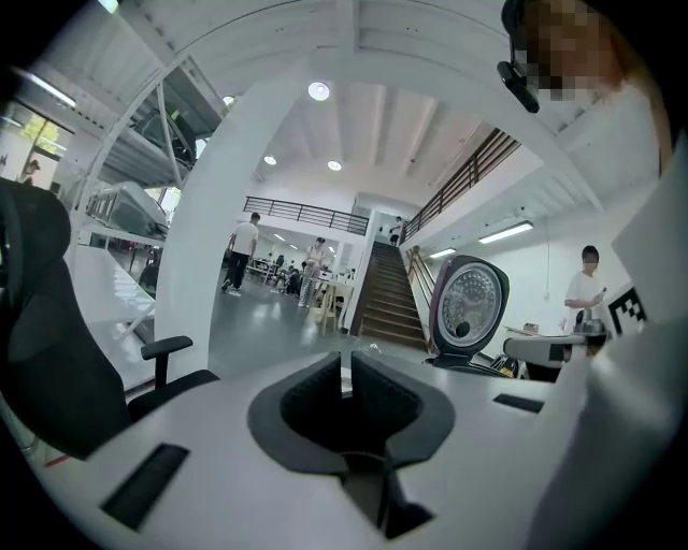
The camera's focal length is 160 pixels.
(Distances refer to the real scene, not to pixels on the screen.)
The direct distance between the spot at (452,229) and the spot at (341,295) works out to 2640 millimeters.
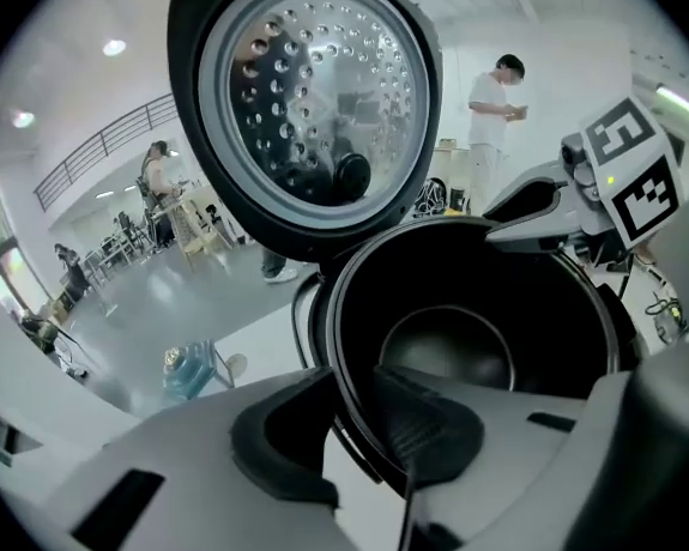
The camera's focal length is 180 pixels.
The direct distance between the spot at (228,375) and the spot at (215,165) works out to 210 millimeters.
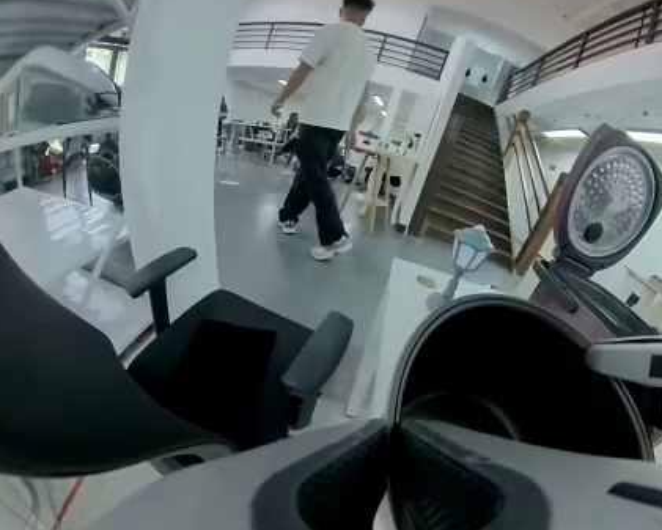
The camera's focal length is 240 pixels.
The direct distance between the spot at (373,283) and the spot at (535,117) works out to 4099 millimeters.
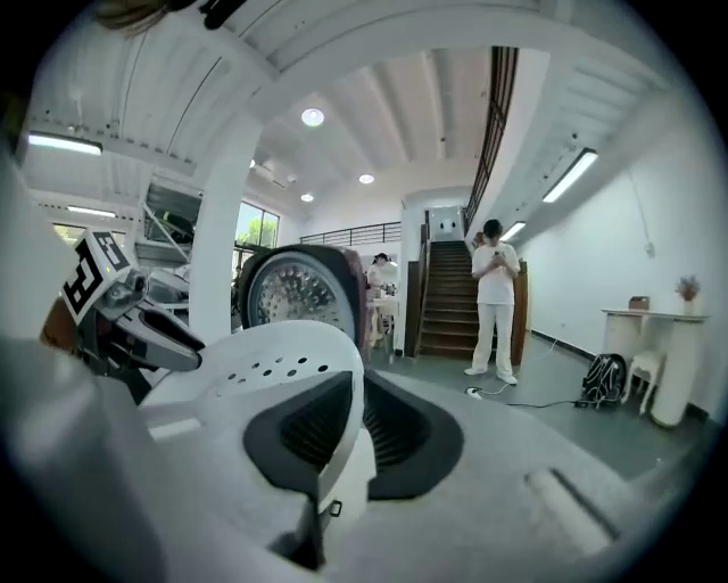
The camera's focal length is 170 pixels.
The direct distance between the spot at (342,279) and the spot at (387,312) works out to 2339 millimeters.
